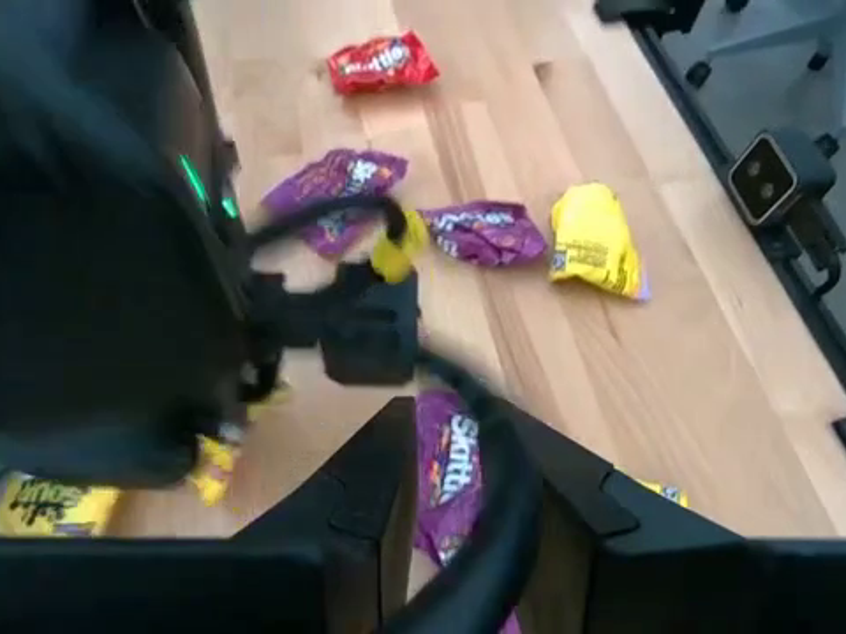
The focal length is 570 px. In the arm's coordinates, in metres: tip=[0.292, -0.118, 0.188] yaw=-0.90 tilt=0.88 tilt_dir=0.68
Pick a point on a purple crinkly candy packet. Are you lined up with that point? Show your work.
Purple crinkly candy packet: at (450, 501)
Going straight down, the gripper lands at: (435, 560)
Offset right in the image: about 0.008 m
Offset up in the image: about 0.028 m
Image right, in the arm's axes = (cos(yaw), sin(yaw)) = (cos(-0.90), sin(-0.90)) = (0.622, -0.783)
Image up, in the arm's axes = (-sin(yaw), cos(yaw)) = (0.783, 0.622)
Move = offset right * image right + offset up * image up = 0.008 * (0.622, -0.783) + 0.028 * (0.783, 0.622) = (0.027, 0.011) m
Goal = tip + move = (0.292, -0.118) + (0.027, 0.011) = (0.319, -0.107) m
Distance to move = sqrt(0.027^2 + 0.011^2) = 0.029 m
Lined up (within 0.02 m)? 0.029 >= 0.02, so no
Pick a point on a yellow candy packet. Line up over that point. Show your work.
Yellow candy packet: at (596, 258)
Going straight down, the gripper lands at: (435, 560)
Offset right in the image: about 0.099 m
Offset up in the image: about 0.164 m
Image right, in the arm's axes = (cos(yaw), sin(yaw)) = (cos(-0.90), sin(-0.90)) = (0.622, -0.783)
Image up, in the arm's axes = (-sin(yaw), cos(yaw)) = (0.783, 0.622)
Move = offset right * image right + offset up * image up = 0.099 * (0.622, -0.783) + 0.164 * (0.783, 0.622) = (0.190, 0.024) m
Goal = tip + move = (0.292, -0.118) + (0.190, 0.024) = (0.482, -0.094) m
Distance to move = sqrt(0.190^2 + 0.024^2) = 0.192 m
Lined up before the move (within 0.02 m)? 0.192 >= 0.02, so no
